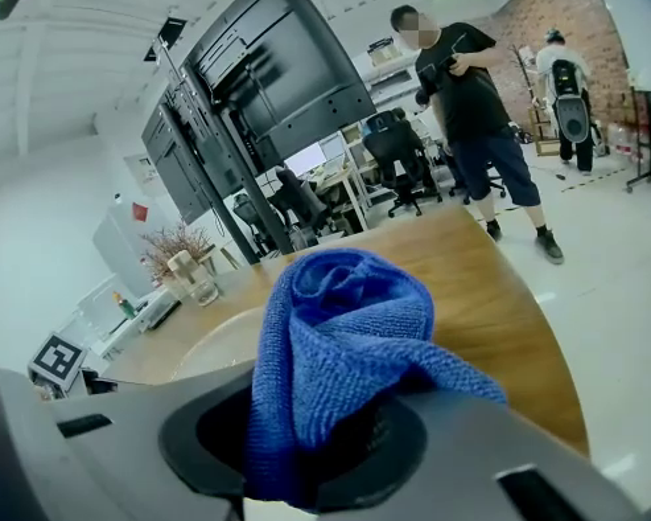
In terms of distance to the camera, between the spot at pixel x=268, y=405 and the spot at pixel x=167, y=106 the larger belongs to the spot at pixel x=167, y=106.
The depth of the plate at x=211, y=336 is 32.2 cm.
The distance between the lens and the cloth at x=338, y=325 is 9.0 cm.
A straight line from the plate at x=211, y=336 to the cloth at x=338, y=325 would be 33.7 cm long.
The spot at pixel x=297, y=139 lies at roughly 59.7 cm from the camera.
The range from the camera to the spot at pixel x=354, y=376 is 6.7 cm.
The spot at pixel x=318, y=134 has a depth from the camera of 57.0 cm.
